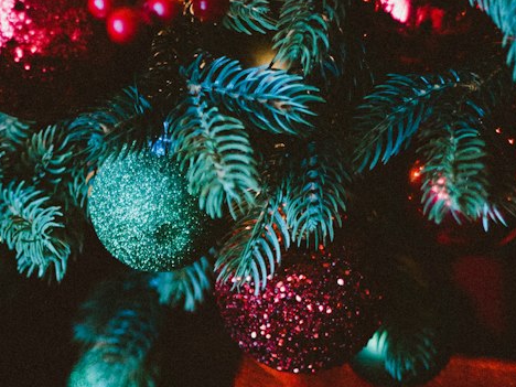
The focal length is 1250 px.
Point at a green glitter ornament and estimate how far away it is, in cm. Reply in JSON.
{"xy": [147, 212], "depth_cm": 62.4}
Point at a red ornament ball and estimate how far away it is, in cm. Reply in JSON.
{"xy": [25, 22], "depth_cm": 56.8}
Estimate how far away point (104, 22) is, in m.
0.569
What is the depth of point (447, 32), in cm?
58.0
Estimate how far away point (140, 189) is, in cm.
62.0
